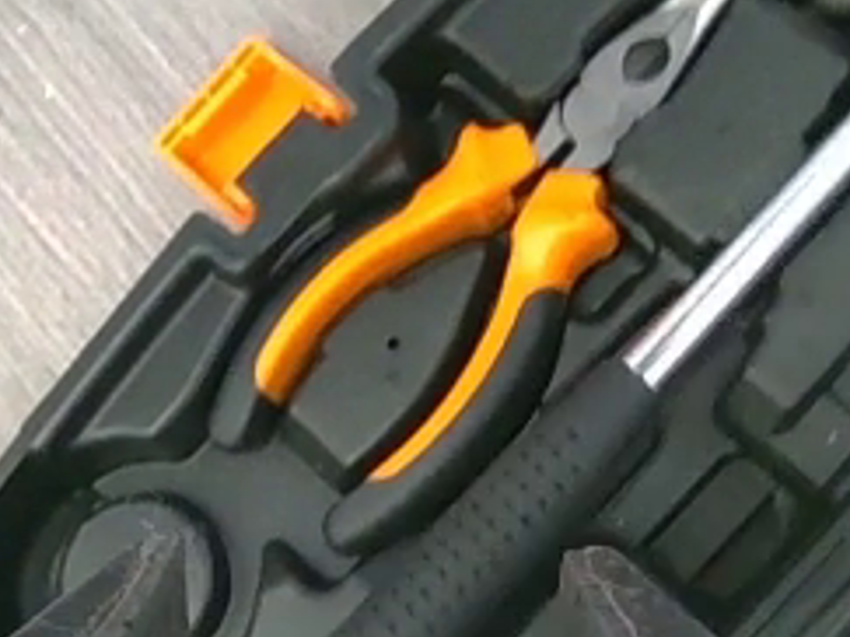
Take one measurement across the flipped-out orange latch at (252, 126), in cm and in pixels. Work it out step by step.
Actual size ≈ 3.6 cm
Edges: (199, 186), (302, 72)
Size in pixels = √((302 − 199)² + (186 − 72)²) = 154 px
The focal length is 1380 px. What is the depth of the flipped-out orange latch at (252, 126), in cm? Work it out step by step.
Distance from the camera = focal length × actual size / size in pixels = 1380 × 3.6 / 154 = 32.3 cm
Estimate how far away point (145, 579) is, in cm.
13.0
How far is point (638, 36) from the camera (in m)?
0.292
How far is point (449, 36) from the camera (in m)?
0.295
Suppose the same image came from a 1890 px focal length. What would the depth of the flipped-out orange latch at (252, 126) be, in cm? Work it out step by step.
Distance from the camera = focal length × actual size / size in pixels = 1890 × 3.6 / 154 = 44.2 cm
